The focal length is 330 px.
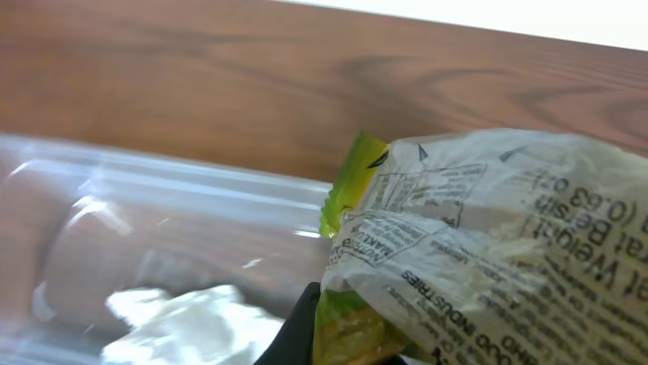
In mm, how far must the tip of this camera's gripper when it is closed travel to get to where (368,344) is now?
36

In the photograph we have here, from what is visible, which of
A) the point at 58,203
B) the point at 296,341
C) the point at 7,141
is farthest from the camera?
the point at 7,141

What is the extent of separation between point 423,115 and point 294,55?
0.547ft

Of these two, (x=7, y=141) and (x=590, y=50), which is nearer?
(x=7, y=141)

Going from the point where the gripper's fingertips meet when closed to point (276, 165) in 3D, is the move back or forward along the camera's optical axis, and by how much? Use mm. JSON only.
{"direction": "forward", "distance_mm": 236}

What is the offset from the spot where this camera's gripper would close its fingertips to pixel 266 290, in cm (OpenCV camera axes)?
(-5.1, 5.8, 18.6)

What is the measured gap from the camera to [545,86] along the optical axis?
368mm

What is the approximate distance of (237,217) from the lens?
30.8 cm

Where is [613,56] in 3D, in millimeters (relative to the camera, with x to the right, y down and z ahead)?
(337, -150, 384)

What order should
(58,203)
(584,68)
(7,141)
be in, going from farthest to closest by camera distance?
(584,68) → (7,141) → (58,203)

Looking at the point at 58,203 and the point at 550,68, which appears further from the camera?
the point at 550,68

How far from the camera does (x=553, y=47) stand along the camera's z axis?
0.39 m

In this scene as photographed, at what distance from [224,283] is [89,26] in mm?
374

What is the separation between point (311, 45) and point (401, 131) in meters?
0.15

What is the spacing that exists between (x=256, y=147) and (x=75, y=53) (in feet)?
0.87

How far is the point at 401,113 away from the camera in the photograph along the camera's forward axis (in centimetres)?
35.5

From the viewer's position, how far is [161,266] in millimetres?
290

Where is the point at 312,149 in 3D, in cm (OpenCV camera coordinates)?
(-1.5, -3.5, 33.9)

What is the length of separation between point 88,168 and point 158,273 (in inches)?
5.44

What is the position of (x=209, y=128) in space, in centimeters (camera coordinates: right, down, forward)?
(-12.6, -5.9, 35.0)

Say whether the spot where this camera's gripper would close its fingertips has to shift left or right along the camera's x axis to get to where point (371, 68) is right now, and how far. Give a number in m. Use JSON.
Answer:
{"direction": "right", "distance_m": 0.052}

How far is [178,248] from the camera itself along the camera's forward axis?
29.6cm

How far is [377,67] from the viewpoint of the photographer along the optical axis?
38.0 centimetres

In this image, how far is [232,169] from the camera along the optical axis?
0.33 metres

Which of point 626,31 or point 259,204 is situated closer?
point 259,204

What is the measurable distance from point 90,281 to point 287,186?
19.1cm

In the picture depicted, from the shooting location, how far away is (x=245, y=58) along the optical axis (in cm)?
38.8
